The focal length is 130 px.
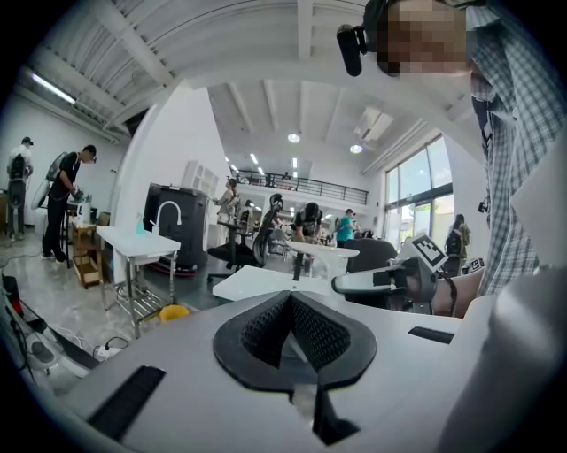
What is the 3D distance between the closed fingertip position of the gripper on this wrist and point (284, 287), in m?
0.619

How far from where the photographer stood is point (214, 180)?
3207mm

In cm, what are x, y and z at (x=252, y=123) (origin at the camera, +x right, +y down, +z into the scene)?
(-188.1, -534.0, 586.2)

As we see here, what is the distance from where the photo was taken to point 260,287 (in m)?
0.598

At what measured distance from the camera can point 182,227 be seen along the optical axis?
1.292m

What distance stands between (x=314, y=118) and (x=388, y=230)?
5.829 metres

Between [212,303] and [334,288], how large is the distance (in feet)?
4.223

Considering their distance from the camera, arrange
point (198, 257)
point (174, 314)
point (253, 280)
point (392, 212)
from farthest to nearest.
point (392, 212), point (198, 257), point (174, 314), point (253, 280)

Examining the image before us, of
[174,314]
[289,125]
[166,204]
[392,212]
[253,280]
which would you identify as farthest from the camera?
[289,125]

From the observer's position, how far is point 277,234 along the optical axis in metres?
3.172

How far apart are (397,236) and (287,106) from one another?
7.067 m

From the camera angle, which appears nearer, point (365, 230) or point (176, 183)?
point (176, 183)

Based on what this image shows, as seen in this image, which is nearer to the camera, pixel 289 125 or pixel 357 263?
pixel 357 263

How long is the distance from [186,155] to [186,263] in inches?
89.97

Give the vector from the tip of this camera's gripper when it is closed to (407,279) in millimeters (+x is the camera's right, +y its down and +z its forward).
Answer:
(164, 24, 37)

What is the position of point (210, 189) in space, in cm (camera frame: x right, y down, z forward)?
(-198.1, -91.9, 308.0)

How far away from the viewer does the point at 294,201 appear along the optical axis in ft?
21.299

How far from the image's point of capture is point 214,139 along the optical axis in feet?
9.906

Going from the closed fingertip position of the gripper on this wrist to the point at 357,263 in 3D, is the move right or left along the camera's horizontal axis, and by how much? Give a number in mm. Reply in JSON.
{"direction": "right", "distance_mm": 607}

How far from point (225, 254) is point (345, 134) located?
7132mm

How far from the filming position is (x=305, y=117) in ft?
16.711

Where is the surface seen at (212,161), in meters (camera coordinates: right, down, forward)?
(-2.035, -1.727, 3.113)

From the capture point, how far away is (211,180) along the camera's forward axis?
3053 mm

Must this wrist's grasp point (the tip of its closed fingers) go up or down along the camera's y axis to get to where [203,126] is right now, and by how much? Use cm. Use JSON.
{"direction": "up", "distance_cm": 240.5}

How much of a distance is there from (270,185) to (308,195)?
203.7 cm

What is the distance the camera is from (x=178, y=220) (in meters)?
0.942

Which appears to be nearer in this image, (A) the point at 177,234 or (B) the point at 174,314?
(B) the point at 174,314
